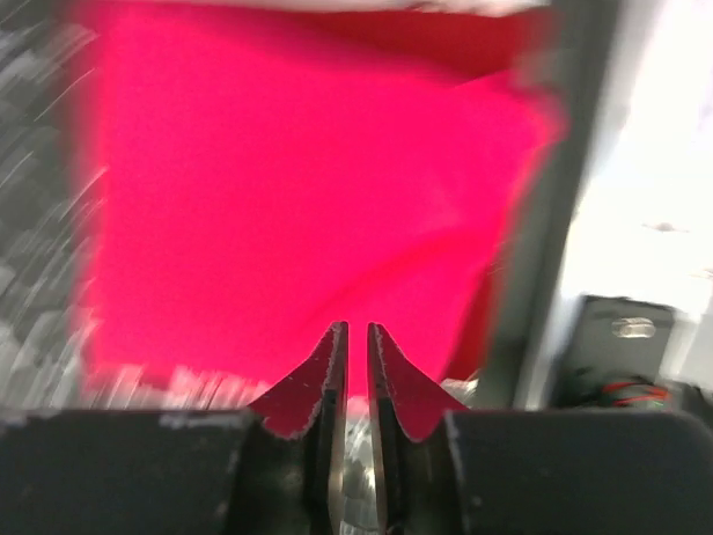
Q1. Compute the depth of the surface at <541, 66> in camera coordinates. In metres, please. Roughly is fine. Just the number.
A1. 0.27

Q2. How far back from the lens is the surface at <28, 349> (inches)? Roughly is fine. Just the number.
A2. 12

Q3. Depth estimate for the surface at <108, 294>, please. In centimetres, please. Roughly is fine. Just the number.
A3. 30

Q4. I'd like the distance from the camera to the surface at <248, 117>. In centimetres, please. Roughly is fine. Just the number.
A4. 27

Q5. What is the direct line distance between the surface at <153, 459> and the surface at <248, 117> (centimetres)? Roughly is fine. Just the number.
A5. 26

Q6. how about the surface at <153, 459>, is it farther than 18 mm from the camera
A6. Yes

